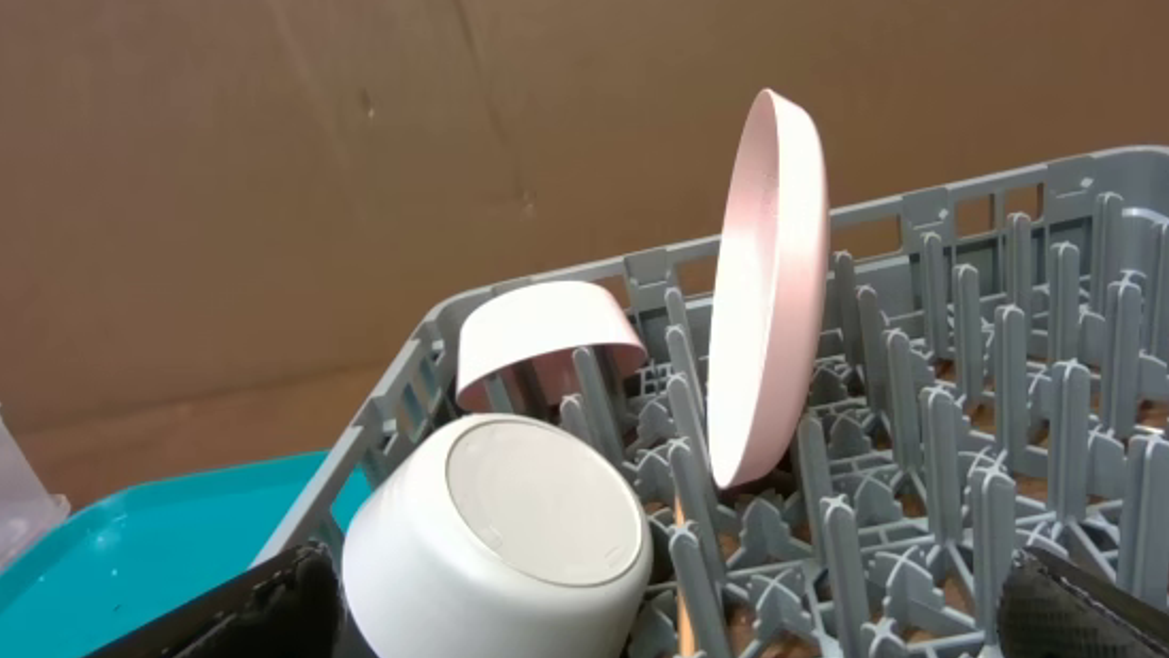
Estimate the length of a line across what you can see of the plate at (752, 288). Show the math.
Physical span: about 15.4 cm
Edges: (752, 480), (786, 98)
Span in pixels = sqrt((786 - 752)^2 + (480 - 98)^2) = 384 px
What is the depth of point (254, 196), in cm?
61.3
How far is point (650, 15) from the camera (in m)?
0.541
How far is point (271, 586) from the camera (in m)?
0.080
